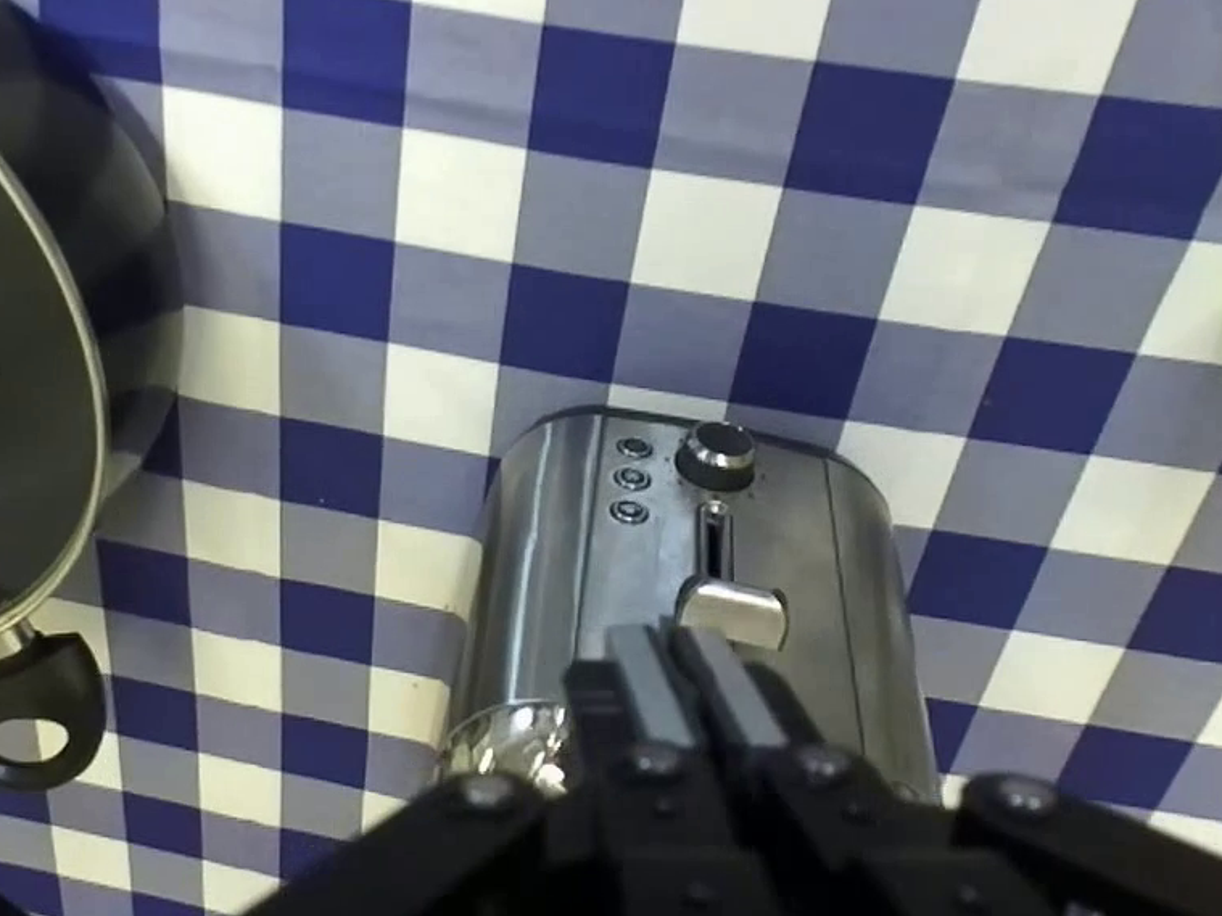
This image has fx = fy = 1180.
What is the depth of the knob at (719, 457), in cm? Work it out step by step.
Real span ≈ 2.6 cm
Opposite edges: (675, 457), (754, 457)
Apparent span = 754 − 675 = 79 px
Distance = focal length × real span / apparent span = 1180 × 2.6 / 79 = 38.8 cm
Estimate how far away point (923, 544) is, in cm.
47.0
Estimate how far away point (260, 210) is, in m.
0.44
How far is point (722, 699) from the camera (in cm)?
14.8
